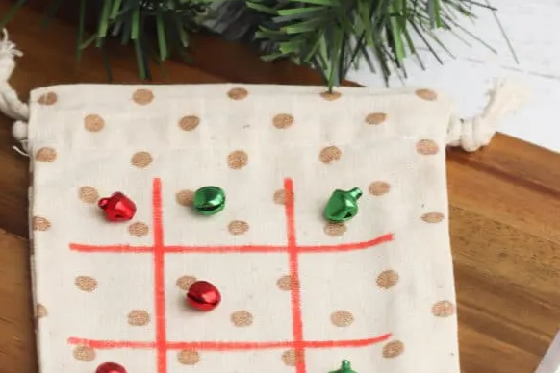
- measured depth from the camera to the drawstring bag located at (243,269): 54 cm
